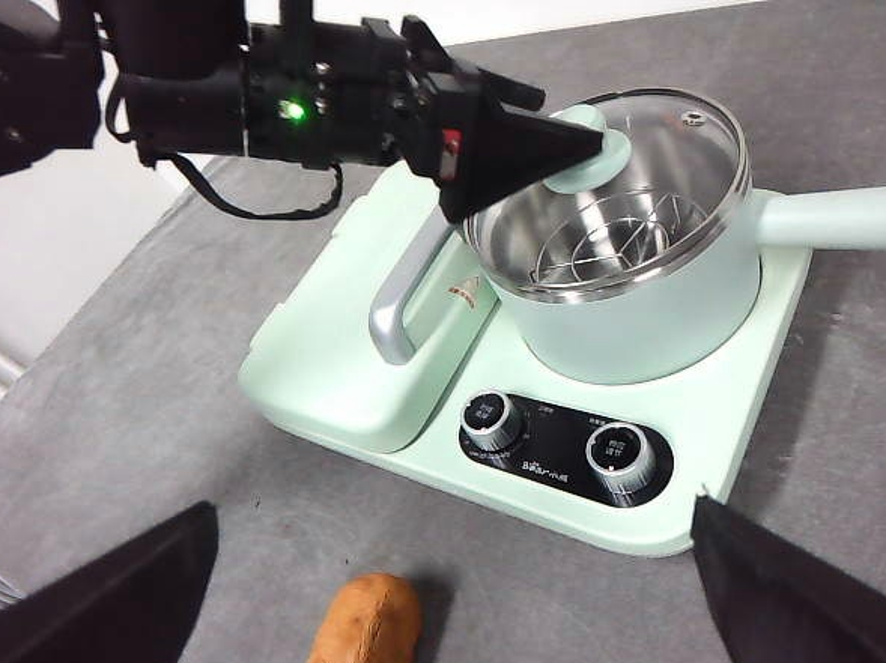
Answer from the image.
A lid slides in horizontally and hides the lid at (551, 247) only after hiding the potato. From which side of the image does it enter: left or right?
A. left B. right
A
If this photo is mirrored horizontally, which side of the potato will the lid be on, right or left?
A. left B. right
A
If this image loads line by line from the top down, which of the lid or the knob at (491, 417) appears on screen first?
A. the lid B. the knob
A
